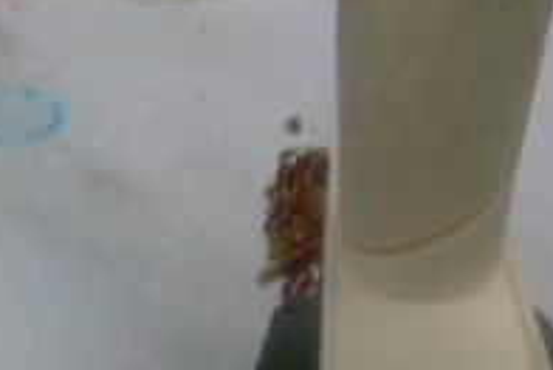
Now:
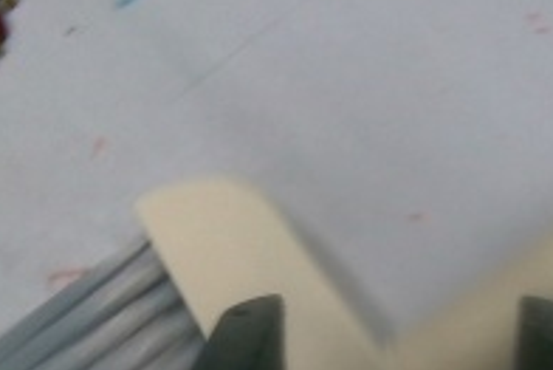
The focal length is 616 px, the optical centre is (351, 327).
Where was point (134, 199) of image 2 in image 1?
out of view
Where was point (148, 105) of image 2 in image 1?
[533, 285]
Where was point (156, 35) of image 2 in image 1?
[516, 233]
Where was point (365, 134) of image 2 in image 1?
out of view
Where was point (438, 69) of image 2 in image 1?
out of view
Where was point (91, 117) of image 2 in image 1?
hidden
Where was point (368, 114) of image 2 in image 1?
out of view
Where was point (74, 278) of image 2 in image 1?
out of view
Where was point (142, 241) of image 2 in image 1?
out of view
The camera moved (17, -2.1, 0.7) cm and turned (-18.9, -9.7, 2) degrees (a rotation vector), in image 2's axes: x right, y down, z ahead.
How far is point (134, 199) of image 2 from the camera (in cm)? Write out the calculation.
Match in image 1: out of view, so can't triangulate
Estimated depth ≈ 18.3 cm
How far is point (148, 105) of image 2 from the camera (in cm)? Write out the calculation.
Match in image 1: (533, 285)
Lens distortion: small
Without the rotation = (533, 285) rotated by (18.9, 9.7, -2) degrees = (671, 46)
Shift in x = 671 - 148 = 523 px
Pixels from centre = 671 - 351 = 320 px
Depth = (focal length × move right - pixels from centre × move ahead) / shift = (616 × 17 - 320 × 0.7) / 523 = (10472 - 224) / 523 = 10248 / 523 = 19.6 cm
